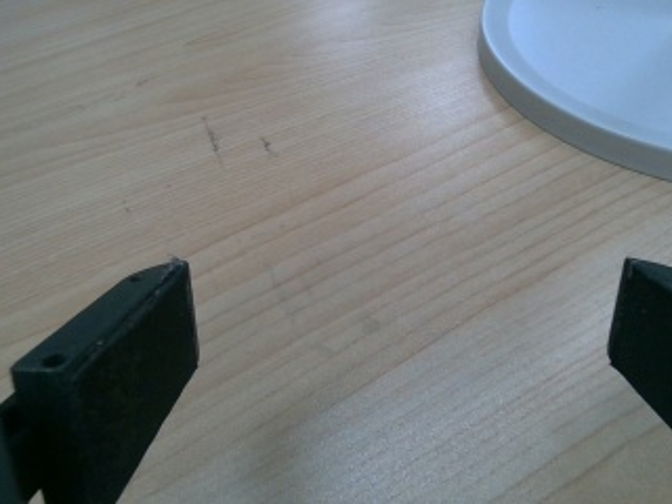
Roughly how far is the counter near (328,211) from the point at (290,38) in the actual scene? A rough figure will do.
Roughly 14 cm.
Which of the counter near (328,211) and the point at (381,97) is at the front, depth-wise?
The counter near (328,211).
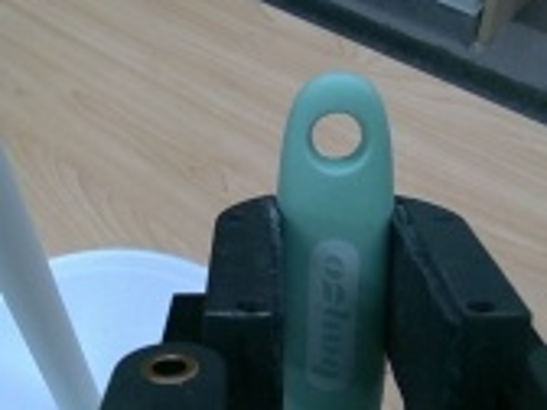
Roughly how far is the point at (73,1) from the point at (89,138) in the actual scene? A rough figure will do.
Roughly 18 cm.
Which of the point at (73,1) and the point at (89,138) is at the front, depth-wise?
The point at (89,138).
